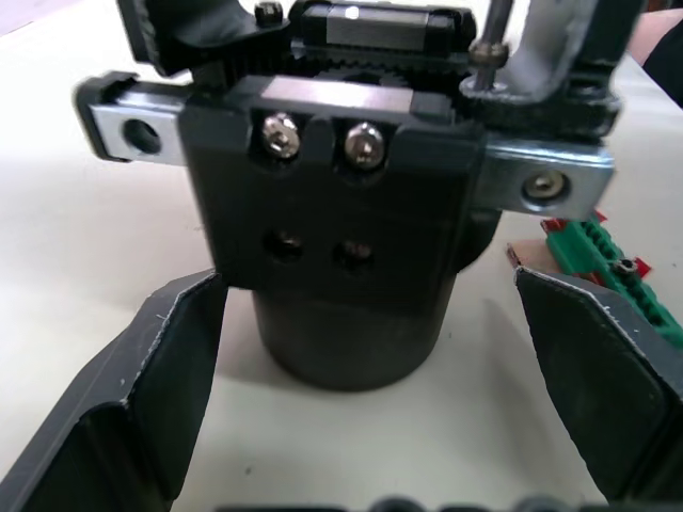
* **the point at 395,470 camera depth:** 8.5 cm
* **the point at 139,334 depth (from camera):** 6.6 cm
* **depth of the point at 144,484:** 6.2 cm
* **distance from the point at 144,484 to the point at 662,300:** 13.3 cm
